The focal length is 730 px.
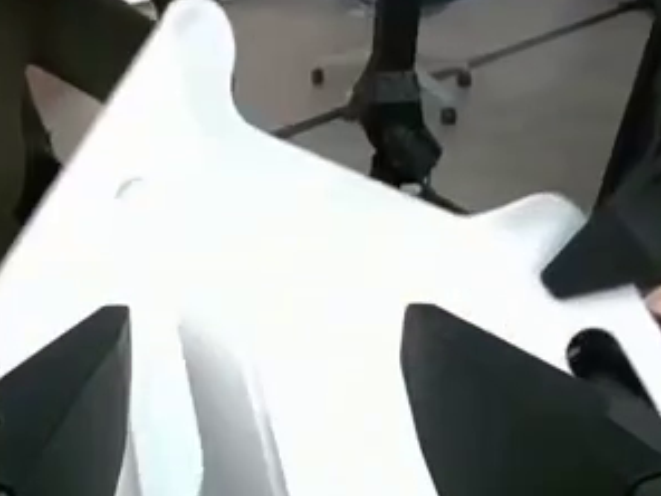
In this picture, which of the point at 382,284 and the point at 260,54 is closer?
the point at 382,284

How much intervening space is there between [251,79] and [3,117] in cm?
265.9

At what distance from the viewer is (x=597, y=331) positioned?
257 millimetres

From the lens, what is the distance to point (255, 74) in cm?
319.4

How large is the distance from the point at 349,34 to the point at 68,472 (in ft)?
12.174

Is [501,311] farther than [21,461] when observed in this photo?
Yes

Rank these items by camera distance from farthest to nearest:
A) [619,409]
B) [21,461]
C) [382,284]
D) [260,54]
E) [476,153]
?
[260,54], [476,153], [382,284], [619,409], [21,461]

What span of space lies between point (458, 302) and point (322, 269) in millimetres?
54

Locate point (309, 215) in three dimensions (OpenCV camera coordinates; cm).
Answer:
(-0.7, -0.9, 21.0)

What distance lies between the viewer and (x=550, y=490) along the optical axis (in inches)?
3.03

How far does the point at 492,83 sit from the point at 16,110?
277.2cm

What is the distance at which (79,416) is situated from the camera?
0.241 feet

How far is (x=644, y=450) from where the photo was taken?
0.072 m

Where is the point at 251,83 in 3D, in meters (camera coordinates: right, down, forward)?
(-0.347, -0.709, 3.124)

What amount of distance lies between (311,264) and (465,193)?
88.48 inches

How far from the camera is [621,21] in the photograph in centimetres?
392.1

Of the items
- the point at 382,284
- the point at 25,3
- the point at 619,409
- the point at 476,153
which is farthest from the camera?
the point at 476,153

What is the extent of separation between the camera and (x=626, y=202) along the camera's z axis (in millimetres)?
250

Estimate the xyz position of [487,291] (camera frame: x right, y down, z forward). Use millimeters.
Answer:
(50, 14, 251)

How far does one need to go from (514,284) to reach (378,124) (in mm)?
507

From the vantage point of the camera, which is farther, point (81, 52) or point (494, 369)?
point (81, 52)

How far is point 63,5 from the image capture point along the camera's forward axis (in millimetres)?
586

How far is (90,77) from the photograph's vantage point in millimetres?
618
